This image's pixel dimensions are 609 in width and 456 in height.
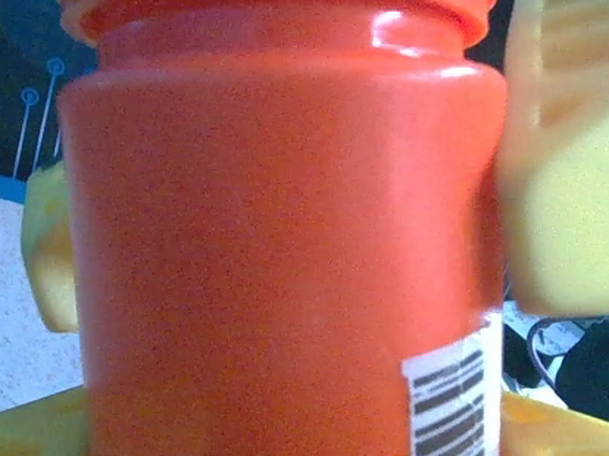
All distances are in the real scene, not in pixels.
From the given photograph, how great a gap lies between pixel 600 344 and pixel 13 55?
1.947 feet

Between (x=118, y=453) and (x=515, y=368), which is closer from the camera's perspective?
(x=118, y=453)

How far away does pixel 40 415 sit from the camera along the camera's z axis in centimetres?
7.5

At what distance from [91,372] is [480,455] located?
1.68 inches

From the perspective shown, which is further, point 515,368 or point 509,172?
point 515,368

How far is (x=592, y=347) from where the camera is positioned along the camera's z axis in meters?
0.437

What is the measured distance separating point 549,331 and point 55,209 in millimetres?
675

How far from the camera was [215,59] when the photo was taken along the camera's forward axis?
4.9 cm

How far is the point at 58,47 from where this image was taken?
0.566 metres

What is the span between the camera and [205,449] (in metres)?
0.055

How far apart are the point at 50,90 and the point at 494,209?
616 millimetres

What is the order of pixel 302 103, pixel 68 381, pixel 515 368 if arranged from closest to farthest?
pixel 302 103, pixel 68 381, pixel 515 368

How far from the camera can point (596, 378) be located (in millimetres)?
428

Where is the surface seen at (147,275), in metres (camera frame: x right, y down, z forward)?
(-0.015, 0.004, 0.053)

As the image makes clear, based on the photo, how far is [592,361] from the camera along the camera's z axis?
1.424ft

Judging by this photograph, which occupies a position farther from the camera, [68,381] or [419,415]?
[68,381]

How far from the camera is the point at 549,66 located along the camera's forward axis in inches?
2.50

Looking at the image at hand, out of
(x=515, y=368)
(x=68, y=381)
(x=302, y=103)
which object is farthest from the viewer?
(x=515, y=368)

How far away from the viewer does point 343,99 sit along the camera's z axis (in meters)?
0.047

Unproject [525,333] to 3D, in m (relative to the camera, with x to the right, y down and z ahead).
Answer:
(0.235, 0.111, 0.619)

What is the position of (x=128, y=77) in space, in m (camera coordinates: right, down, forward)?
(-0.016, -0.014, 0.050)

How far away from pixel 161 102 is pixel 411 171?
0.074 feet
